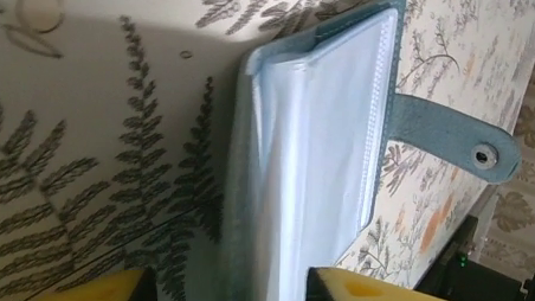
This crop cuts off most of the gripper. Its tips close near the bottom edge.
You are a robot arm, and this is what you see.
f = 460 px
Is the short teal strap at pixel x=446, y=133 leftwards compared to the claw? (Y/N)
N
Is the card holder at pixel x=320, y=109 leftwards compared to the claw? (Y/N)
N
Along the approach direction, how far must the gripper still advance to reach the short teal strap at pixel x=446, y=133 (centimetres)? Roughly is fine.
I'd say 8 centimetres.
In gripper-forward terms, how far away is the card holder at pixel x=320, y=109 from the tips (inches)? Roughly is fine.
Around 2 inches to go.
